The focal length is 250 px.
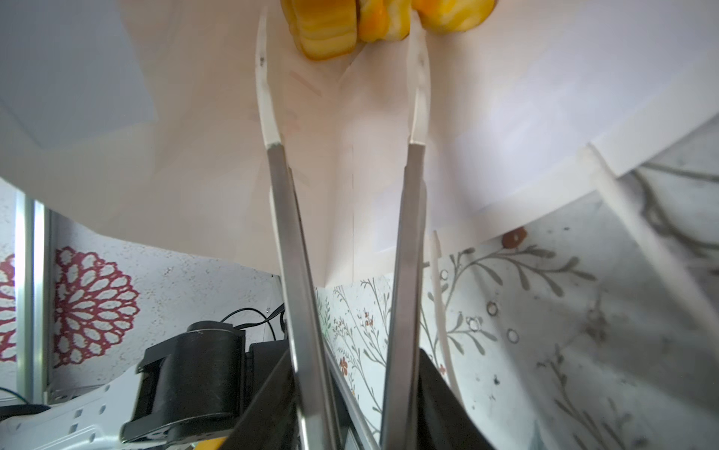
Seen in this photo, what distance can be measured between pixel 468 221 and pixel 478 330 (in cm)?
4.7

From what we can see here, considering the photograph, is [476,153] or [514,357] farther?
[476,153]

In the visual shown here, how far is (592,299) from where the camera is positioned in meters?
0.080

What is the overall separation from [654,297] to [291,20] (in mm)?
188

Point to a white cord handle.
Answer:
[637, 230]

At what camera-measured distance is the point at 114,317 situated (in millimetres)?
468

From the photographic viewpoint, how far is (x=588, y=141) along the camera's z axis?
83 mm

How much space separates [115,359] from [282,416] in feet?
2.097

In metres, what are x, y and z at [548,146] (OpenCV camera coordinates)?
(0.071, -0.025, 0.094)

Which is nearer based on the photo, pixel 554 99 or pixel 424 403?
pixel 424 403

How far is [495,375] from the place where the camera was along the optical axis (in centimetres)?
10.5

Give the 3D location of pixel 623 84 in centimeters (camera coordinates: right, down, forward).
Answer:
(8.1, -3.8, 7.6)

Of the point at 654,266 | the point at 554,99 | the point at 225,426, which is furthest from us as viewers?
the point at 225,426

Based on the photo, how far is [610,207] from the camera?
0.078 metres

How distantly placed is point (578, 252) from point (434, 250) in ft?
0.217

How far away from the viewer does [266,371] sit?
0.240 metres

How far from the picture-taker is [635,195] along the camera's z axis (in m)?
0.074

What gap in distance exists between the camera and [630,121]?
7.5 cm
